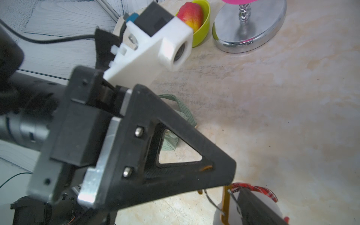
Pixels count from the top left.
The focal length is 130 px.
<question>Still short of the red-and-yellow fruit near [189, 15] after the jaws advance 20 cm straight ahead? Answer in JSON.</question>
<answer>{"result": true}</answer>
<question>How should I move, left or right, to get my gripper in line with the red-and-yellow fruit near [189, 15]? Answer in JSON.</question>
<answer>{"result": "right"}</answer>
